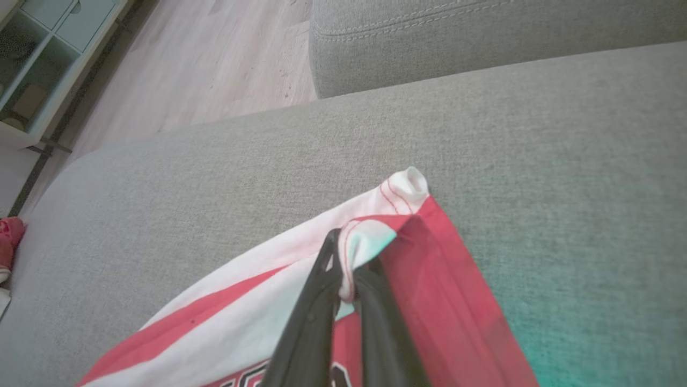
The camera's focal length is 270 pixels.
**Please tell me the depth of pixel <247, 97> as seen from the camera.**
Approximately 0.914 m.

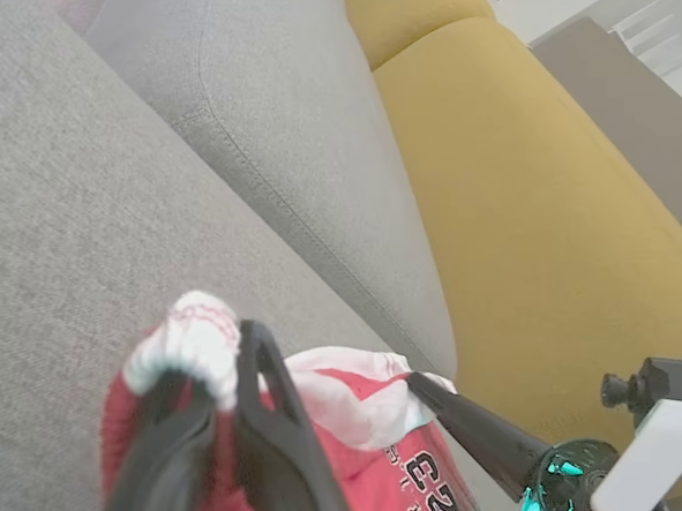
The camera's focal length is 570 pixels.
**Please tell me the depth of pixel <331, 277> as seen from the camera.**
Approximately 0.577 m.

